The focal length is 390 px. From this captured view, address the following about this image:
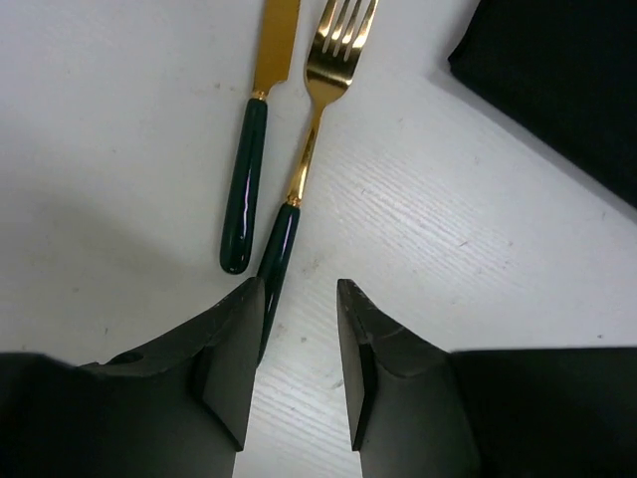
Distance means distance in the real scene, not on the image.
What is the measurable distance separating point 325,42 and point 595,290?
208 mm

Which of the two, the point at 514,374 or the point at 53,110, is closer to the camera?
the point at 514,374

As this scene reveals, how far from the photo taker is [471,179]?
208 mm

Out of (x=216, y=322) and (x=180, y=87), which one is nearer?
(x=216, y=322)

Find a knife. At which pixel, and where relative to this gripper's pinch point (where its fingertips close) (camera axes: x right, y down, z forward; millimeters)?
[248,169], offset (-27, -50, 28)

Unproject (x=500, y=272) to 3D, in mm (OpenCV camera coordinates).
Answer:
(100, 15, 216)

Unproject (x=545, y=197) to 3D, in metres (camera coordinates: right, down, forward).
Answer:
(0.127, -0.026, 0.218)

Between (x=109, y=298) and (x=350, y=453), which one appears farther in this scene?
(x=350, y=453)

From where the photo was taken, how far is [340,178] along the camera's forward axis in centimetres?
19.4

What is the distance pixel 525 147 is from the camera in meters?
0.212

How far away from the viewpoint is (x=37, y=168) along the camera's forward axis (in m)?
0.167

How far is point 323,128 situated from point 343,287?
90 mm

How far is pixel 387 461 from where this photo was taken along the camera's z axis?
0.231ft

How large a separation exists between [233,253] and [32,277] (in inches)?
3.47

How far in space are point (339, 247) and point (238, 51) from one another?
0.342 ft

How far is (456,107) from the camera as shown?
0.665ft

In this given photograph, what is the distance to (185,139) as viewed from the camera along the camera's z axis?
0.178 m

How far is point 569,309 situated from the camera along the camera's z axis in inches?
8.95

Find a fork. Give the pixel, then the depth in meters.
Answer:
(311,139), 0.187 meters
